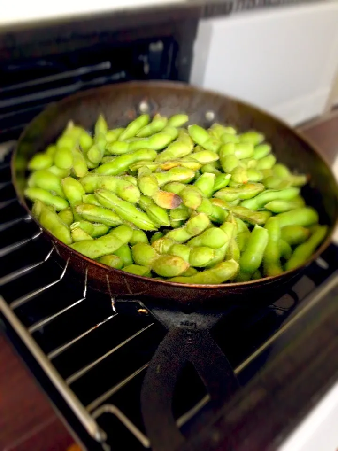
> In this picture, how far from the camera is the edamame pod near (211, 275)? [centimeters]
44.5
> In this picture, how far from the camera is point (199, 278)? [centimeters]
44.5
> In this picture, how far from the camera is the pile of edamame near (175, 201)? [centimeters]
47.3
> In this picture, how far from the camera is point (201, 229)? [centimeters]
46.3
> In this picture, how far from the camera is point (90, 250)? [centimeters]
44.8
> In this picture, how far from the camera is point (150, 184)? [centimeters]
47.7
